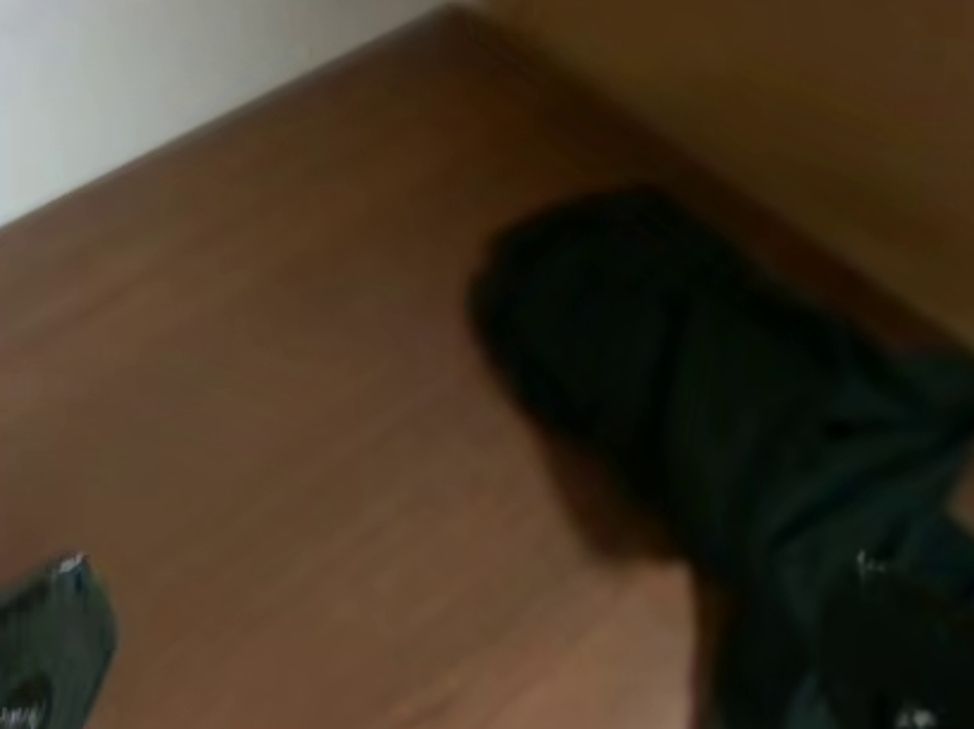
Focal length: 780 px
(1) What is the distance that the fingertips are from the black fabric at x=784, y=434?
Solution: Around 0.311 metres, I'd say.
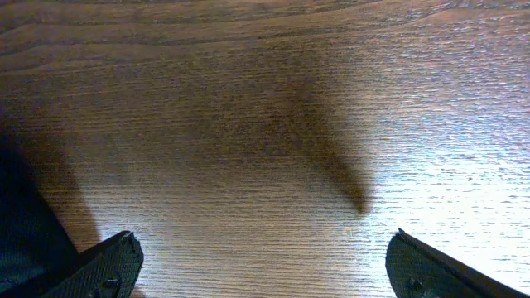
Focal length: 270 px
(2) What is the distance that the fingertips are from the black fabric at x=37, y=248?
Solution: Around 0.119 metres, I'd say.
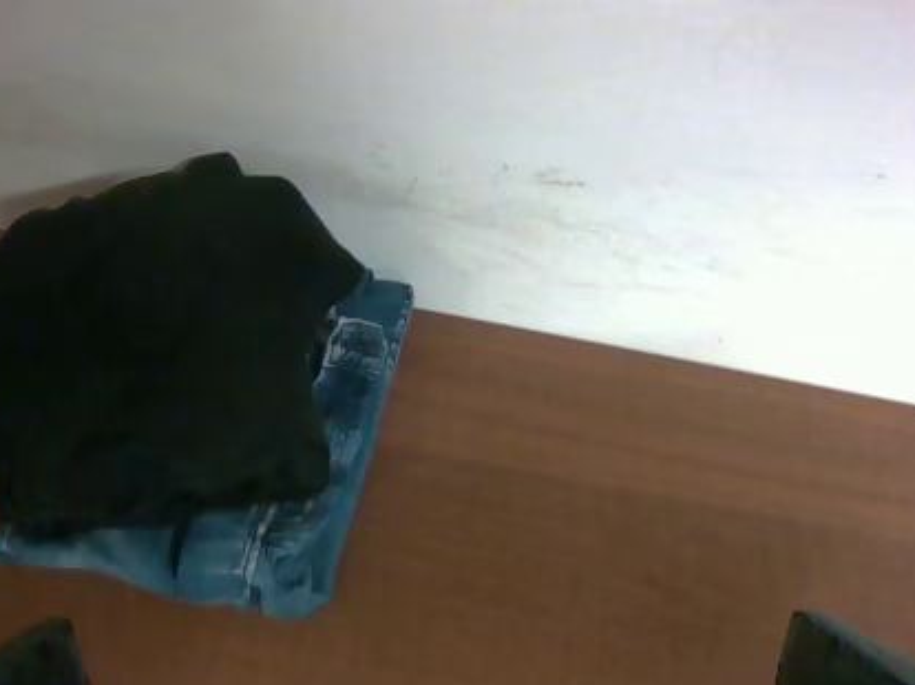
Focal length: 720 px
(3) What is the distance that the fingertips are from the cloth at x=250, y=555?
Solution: Around 0.390 metres, I'd say.
